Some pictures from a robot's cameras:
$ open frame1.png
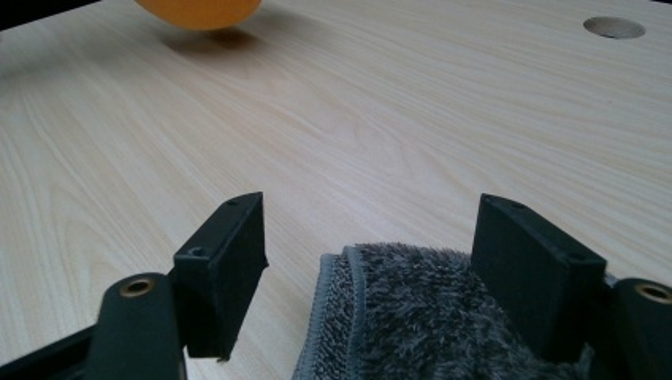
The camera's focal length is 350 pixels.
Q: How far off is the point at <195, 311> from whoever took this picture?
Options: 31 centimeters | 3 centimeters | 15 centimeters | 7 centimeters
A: 7 centimeters
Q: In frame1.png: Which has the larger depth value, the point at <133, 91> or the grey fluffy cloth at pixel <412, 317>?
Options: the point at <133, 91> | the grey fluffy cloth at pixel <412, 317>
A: the point at <133, 91>
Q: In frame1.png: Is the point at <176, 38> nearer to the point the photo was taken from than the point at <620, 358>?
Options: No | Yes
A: No
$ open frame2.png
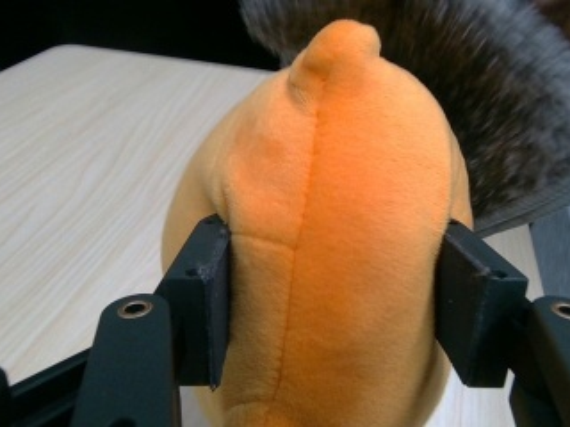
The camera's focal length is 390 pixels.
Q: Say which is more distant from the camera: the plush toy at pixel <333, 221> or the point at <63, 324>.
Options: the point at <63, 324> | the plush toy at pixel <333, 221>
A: the point at <63, 324>
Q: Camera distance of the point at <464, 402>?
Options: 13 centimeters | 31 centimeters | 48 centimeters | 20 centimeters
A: 20 centimeters
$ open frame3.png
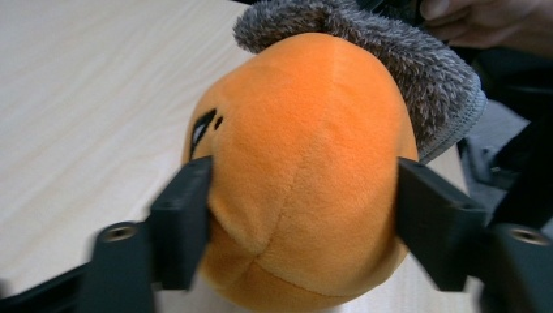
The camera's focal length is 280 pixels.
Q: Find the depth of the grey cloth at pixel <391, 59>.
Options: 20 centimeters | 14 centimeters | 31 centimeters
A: 14 centimeters
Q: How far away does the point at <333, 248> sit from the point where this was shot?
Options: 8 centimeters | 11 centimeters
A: 8 centimeters
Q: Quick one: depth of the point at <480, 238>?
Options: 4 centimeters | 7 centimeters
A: 7 centimeters
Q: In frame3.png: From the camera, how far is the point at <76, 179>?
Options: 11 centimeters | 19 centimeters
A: 19 centimeters
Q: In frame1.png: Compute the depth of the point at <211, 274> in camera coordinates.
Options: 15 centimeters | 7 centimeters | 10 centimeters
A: 7 centimeters
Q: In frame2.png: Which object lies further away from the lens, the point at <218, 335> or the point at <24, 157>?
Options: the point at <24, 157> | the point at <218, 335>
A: the point at <24, 157>
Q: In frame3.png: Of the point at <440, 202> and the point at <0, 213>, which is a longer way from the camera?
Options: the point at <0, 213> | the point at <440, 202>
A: the point at <0, 213>
